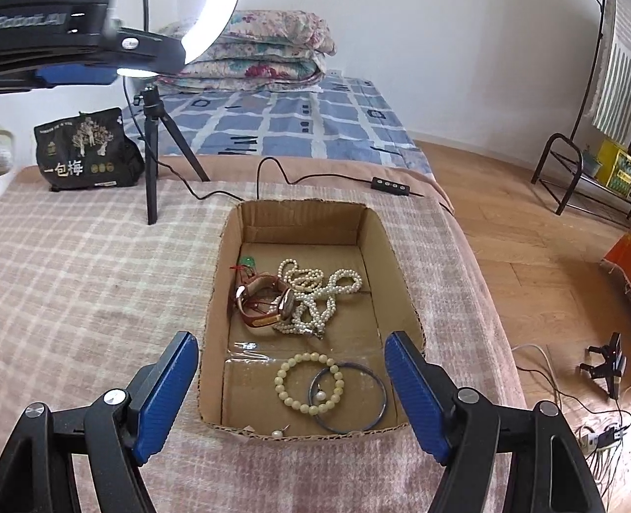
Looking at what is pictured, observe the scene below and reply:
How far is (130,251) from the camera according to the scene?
0.357 m

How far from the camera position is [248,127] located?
2.397 feet

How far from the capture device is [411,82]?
1380 millimetres

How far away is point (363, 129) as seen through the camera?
0.789 m

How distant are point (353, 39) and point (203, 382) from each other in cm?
159.8

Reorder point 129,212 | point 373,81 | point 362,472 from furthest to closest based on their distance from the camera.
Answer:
point 373,81 > point 129,212 > point 362,472

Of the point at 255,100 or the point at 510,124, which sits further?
the point at 510,124

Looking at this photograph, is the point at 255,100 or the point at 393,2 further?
the point at 393,2

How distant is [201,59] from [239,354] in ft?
3.584

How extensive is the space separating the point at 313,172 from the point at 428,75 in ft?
4.278

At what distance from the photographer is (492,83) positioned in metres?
1.309

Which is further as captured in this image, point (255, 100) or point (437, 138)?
point (437, 138)

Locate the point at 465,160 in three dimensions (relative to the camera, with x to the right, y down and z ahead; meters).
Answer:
(0.857, -0.535, 1.513)

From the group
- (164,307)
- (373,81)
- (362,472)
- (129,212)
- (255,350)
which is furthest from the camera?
(373,81)

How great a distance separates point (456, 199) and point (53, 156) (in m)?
1.364

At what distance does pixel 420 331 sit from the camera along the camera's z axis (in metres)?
0.244

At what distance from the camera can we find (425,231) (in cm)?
44.5

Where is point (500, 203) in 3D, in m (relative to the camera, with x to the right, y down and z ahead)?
(0.877, -0.244, 1.228)

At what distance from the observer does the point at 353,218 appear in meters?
0.378

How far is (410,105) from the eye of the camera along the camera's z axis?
1477 millimetres

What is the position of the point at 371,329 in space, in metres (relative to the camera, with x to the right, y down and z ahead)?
(0.059, 0.077, 0.311)

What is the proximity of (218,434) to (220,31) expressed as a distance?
0.427 metres

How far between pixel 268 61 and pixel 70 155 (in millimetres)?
802
